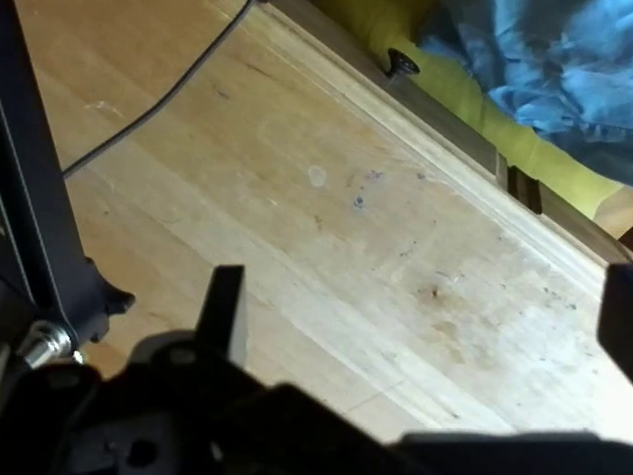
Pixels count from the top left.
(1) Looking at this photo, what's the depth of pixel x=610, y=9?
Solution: 14.2 inches
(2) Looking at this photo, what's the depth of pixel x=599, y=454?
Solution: 3.7 inches
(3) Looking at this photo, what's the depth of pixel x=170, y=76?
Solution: 19.3 inches
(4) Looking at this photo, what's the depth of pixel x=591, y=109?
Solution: 17.5 inches
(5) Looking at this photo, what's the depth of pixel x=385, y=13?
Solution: 25.9 inches
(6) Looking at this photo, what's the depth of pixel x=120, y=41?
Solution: 19.2 inches
